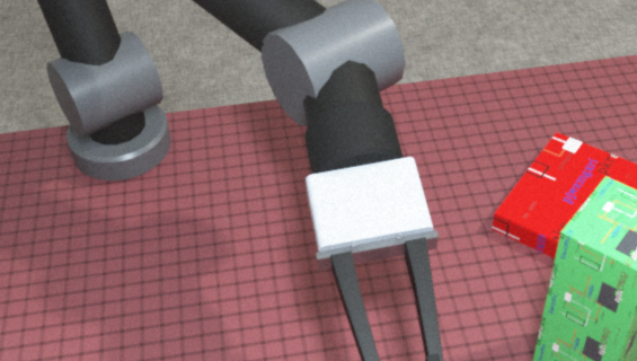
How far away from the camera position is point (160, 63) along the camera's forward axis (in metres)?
2.282

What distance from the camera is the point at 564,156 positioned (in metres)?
0.936

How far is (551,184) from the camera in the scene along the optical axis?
90.7 cm

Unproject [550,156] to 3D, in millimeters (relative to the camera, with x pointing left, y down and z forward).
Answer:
(-248, -26, 937)

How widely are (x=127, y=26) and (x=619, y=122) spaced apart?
5.520 feet

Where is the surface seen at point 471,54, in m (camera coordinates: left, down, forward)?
(-0.394, -0.323, 2.256)

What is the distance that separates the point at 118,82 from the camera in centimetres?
90.8

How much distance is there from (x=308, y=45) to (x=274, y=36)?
33 mm

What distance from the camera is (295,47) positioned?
698 mm

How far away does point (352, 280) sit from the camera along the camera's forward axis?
0.632 metres

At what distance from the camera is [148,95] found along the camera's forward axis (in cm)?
93.2

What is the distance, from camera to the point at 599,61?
1087mm

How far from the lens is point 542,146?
983 millimetres

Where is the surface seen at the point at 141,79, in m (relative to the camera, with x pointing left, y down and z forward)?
(0.183, -0.104, 0.919)
